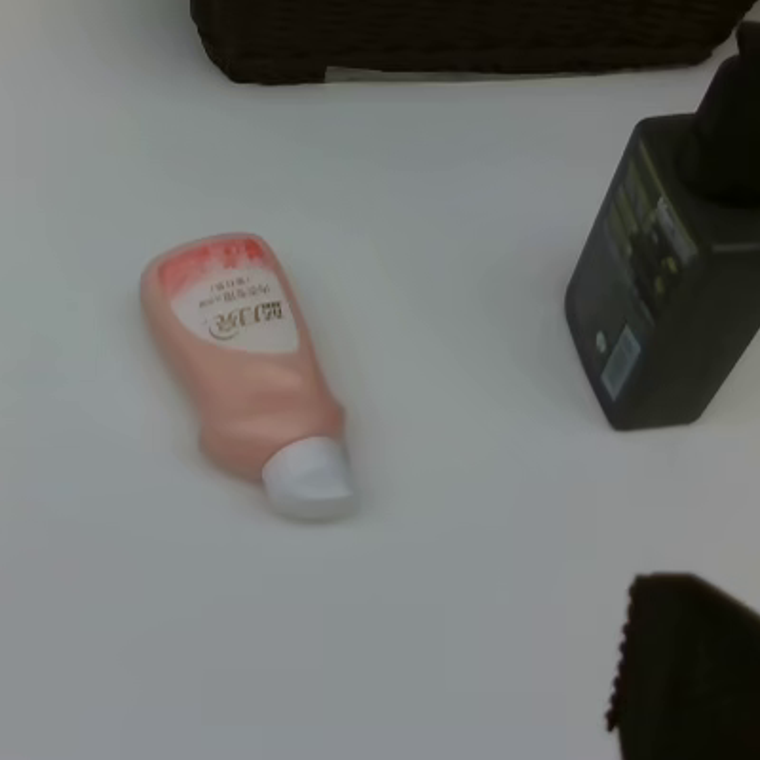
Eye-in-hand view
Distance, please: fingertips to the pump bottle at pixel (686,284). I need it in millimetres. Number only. 274
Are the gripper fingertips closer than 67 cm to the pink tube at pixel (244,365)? yes
